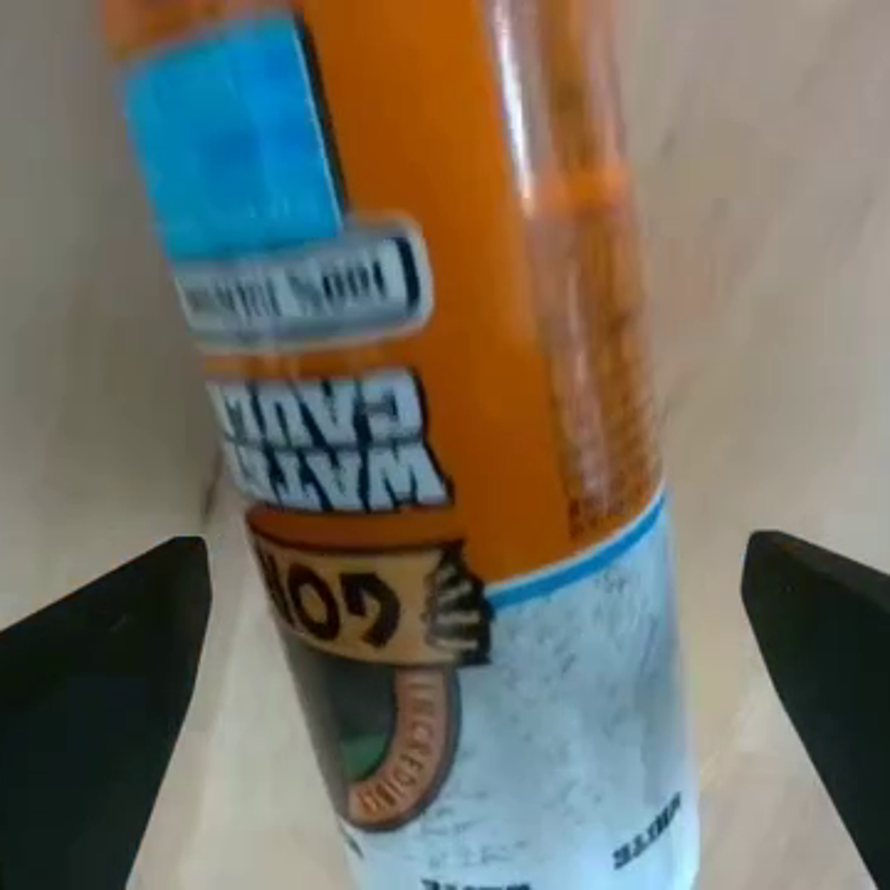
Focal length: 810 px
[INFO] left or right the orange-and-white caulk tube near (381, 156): Left.
